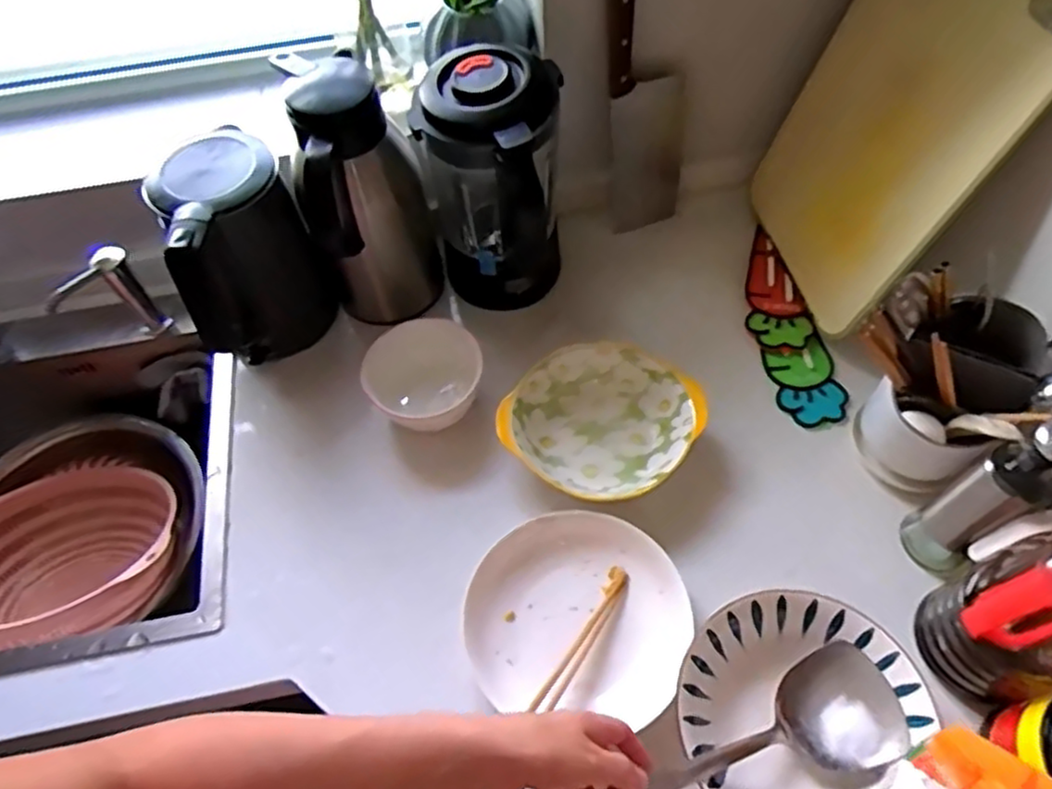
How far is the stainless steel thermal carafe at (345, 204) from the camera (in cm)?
79.1
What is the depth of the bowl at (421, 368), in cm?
79.7
